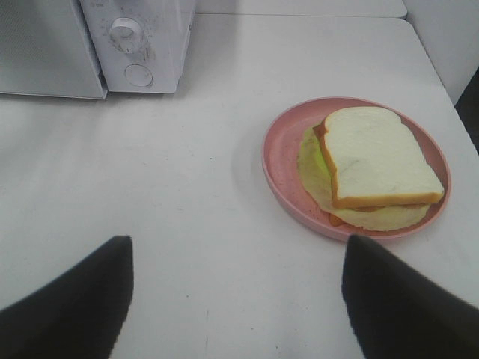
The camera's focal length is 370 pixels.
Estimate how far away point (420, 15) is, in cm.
64.3
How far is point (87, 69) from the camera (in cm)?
48.9
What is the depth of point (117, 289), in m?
0.104
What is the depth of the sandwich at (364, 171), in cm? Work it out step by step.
Physical span ≈ 14.7 cm
Edge pixels: (331, 114), (397, 228)
Span in the image = √((397 − 331)² + (228 − 114)²) = 132 px
Distance from the camera = focal length × physical span ÷ span in the image = 370 × 14.7 ÷ 132 = 41.2 cm
